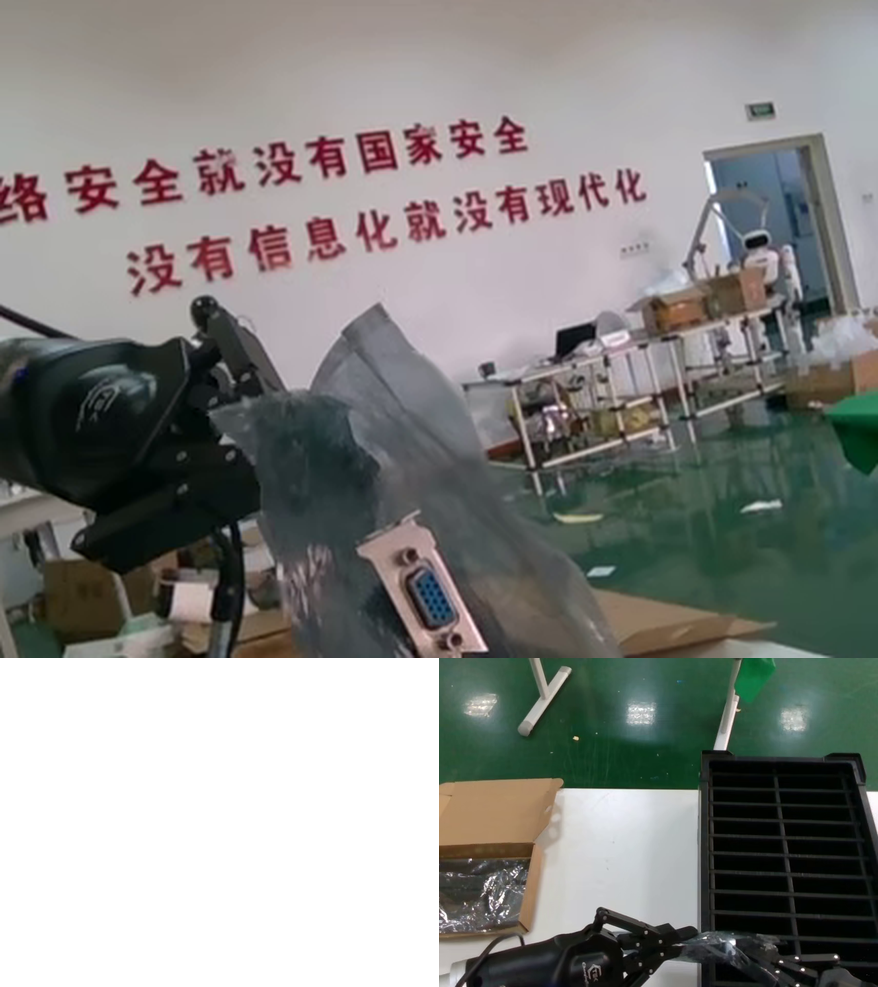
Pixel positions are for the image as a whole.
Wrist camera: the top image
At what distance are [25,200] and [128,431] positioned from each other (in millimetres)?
4929

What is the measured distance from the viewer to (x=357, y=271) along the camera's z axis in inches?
211.59

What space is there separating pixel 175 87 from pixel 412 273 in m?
1.891

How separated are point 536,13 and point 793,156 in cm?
258.1

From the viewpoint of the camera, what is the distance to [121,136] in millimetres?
4882

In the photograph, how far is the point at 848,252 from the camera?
22.680 ft

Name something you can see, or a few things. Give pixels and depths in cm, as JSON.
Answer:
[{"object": "white wall", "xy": [385, 58], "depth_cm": 556.9}]

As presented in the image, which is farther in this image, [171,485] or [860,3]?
[860,3]

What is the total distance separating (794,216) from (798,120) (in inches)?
31.28

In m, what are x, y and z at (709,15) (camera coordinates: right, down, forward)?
(2.154, -2.499, 6.618)

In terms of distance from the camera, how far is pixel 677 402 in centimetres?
546.8

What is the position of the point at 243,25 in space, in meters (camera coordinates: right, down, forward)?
(-1.245, -1.919, 5.214)

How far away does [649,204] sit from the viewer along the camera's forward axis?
6272mm

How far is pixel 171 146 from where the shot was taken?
16.365 feet

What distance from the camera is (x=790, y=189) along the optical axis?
22.627 feet

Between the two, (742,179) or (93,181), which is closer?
(93,181)

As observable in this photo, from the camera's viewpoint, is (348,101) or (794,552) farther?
(348,101)

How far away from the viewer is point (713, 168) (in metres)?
6.584
